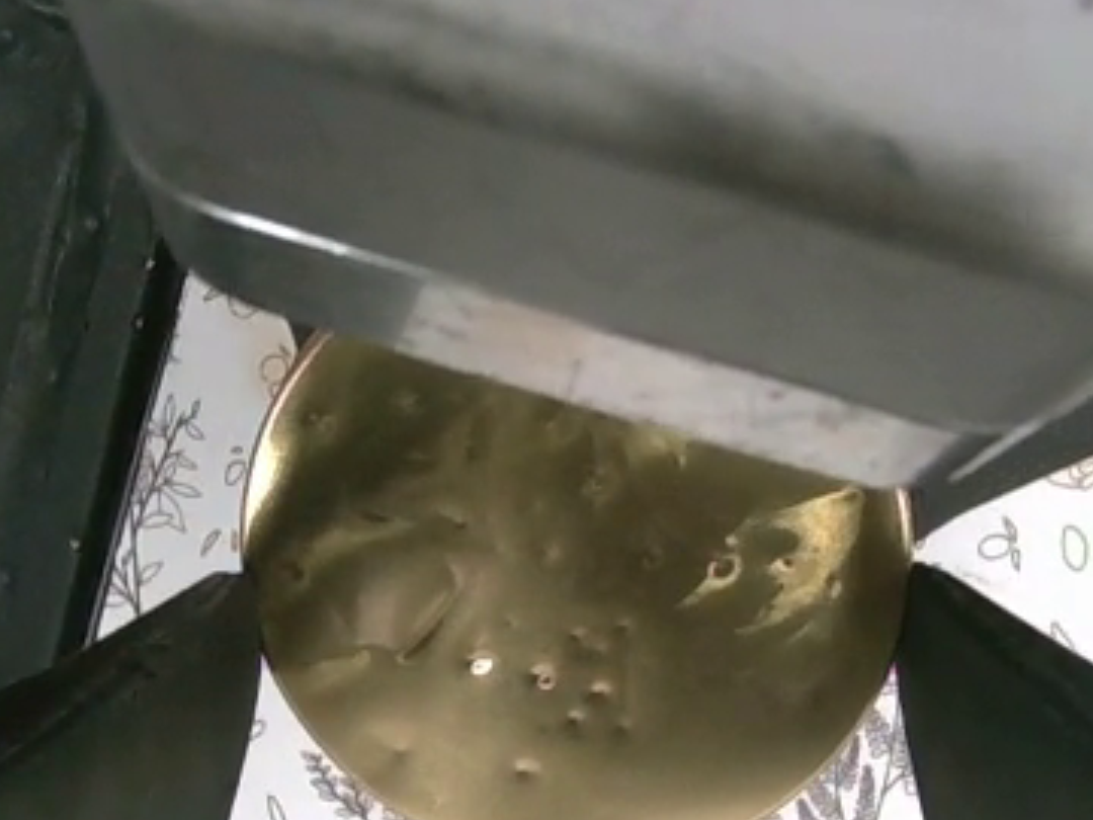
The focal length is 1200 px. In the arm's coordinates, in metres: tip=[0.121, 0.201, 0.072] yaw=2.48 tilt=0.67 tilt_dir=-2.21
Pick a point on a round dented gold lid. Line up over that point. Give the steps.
Round dented gold lid: pixel (584, 636)
Spot straight below the gripper: (579, 598)
Error right in the image ≈ 0.001 m
Error up in the image ≈ -0.004 m
Image right, in the arm's axes = (cos(yaw), sin(yaw)) = (cos(2.48), sin(2.48)) = (-0.789, 0.614)
Image up, in the arm's axes = (-sin(yaw), cos(yaw)) = (-0.614, -0.789)
Move = error right × image right + error up × image up = 0.001 × (-0.789, 0.614) + (-0.004) × (-0.614, -0.789) = (0.002, 0.004) m
New position = tip + move = (0.121, 0.201) + (0.002, 0.004) = (0.123, 0.205) m
Length of the move = √(0.002² + 0.004²) = 0.004 m
Lined up before moving (within 0.02 m)? 0.004 < 0.02, so yes
